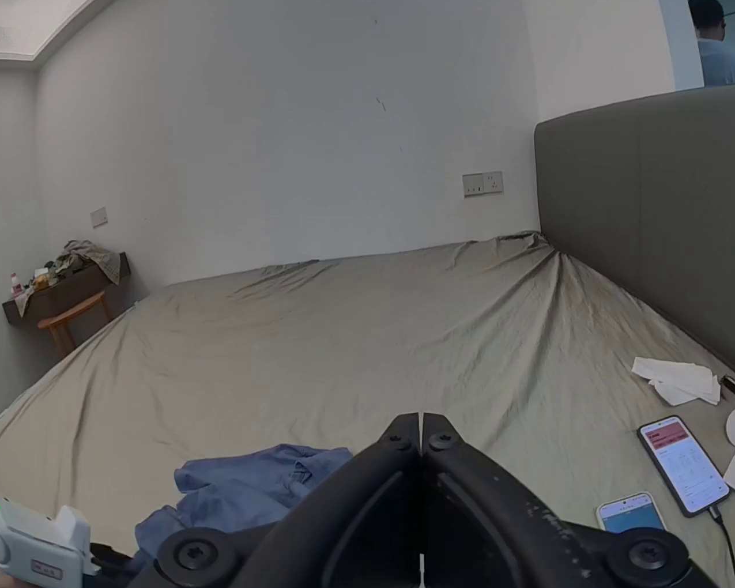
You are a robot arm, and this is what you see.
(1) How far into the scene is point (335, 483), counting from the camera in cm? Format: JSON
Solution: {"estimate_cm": 7.3}
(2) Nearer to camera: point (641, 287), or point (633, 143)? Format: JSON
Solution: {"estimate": "point (633, 143)"}
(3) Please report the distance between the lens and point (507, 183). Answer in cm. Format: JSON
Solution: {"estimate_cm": 126.5}
